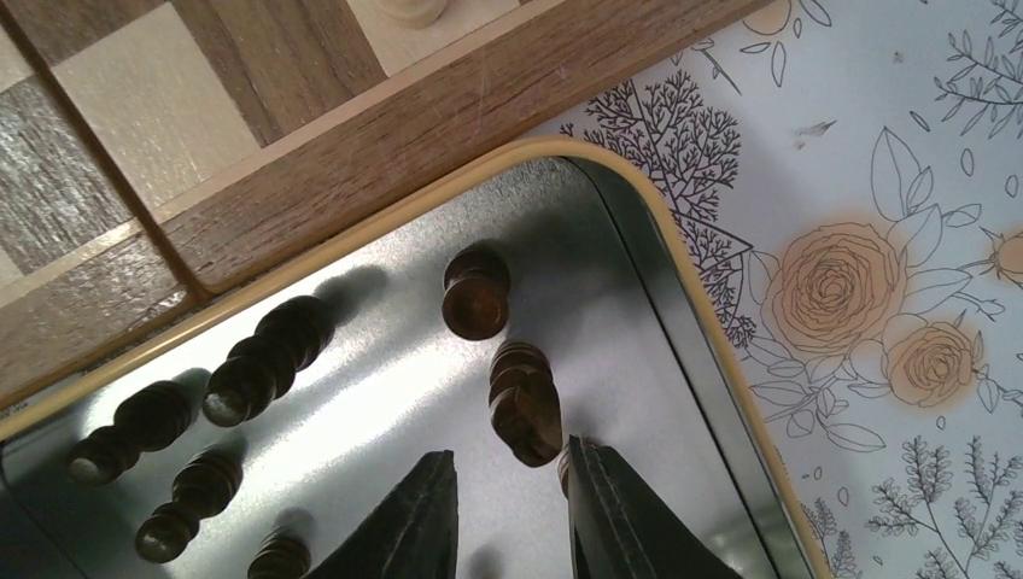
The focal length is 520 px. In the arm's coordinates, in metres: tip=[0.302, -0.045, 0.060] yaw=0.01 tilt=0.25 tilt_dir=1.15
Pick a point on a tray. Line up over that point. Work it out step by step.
Tray: at (548, 199)
Spot straight below the gripper: (519, 448)
Gap right in the image ≈ 0.011 m
Gap up in the image ≈ 0.048 m
Image right, in the arm's axes = (cos(yaw), sin(yaw)) = (cos(0.01), sin(0.01)) = (1.000, 0.010)
Image up, in the arm's axes = (-sin(yaw), cos(yaw)) = (-0.010, 1.000)
Move = gap right × image right + gap up × image up = 0.011 × (1.000, 0.010) + 0.048 × (-0.010, 1.000) = (0.011, 0.048) m
Goal = tip + move = (0.302, -0.045) + (0.011, 0.048) = (0.313, 0.003) m
Length of the move = √(0.011² + 0.048²) = 0.049 m
Lined up already (within 0.02 m)? 0.049 ≥ 0.02, so no
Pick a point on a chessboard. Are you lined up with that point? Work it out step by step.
Chessboard: at (222, 126)
Spot straight below the gripper: (519, 448)
Gap right in the image ≈ -0.057 m
Gap up in the image ≈ 0.065 m
Image right, in the arm's axes = (cos(yaw), sin(yaw)) = (cos(0.01), sin(0.01)) = (1.000, 0.010)
Image up, in the arm's axes = (-sin(yaw), cos(yaw)) = (-0.010, 1.000)
Move = gap right × image right + gap up × image up = -0.057 × (1.000, 0.010) + 0.065 × (-0.010, 1.000) = (-0.058, 0.064) m
Goal = tip + move = (0.302, -0.045) + (-0.058, 0.064) = (0.244, 0.019) m
Length of the move = √((-0.058)² + 0.064²) = 0.086 m
Lined up (within 0.02 m)? 0.086 ≥ 0.02, so no
